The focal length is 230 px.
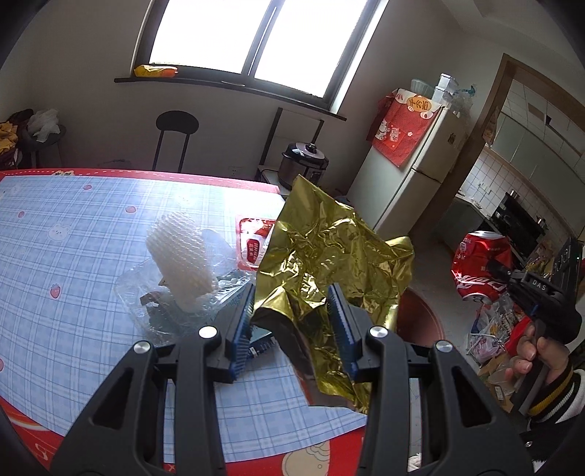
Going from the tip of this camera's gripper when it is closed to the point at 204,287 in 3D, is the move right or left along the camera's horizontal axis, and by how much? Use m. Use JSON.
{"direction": "left", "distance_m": 0.102}

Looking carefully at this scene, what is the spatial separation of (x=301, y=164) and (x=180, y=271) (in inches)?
43.68

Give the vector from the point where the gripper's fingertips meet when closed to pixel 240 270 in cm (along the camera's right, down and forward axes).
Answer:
(-8.0, 1.9, 20.7)

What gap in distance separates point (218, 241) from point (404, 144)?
1.481 m

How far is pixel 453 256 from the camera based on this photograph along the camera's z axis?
8.687 ft

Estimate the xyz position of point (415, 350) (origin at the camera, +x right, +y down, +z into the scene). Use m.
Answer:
(0.048, 0.045, 0.070)

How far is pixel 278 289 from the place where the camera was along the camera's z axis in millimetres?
113

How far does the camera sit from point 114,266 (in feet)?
0.956

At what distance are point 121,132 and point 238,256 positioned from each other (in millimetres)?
1238

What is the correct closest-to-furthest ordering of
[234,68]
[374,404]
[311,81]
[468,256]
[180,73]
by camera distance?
[374,404] → [468,256] → [180,73] → [234,68] → [311,81]

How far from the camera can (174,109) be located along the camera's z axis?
39.70 inches

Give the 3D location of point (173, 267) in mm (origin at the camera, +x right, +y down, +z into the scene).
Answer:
(-139, 38, 234)

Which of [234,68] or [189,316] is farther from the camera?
[234,68]

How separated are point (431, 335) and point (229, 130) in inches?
56.83

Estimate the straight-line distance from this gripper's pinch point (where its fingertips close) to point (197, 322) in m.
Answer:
0.184

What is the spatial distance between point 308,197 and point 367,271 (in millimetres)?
60

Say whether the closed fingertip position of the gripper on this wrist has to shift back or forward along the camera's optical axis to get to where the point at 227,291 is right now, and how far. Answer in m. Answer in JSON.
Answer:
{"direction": "forward", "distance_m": 0.167}

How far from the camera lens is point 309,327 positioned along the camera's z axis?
10.8 cm

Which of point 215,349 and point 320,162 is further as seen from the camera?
point 320,162

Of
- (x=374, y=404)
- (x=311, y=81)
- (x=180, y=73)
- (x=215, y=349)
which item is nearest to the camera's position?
(x=374, y=404)

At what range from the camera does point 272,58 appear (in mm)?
1137

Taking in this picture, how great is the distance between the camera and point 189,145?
47.79 inches

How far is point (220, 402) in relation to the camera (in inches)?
8.44

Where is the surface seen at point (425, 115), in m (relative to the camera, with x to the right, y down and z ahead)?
(0.885, -0.795, 1.153)

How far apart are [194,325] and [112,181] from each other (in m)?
0.472

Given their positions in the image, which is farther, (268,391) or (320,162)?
(320,162)

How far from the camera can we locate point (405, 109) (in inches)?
50.70
